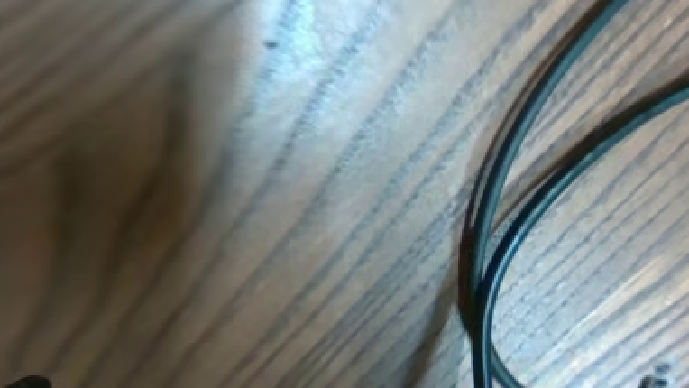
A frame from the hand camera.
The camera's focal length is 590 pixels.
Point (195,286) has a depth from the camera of 13.5 cm.
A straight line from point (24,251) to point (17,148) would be 2.2 cm long.
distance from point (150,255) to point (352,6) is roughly 7.1 cm
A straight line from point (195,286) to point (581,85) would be 10.5 cm long.
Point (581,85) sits 14.5 cm from the camera.
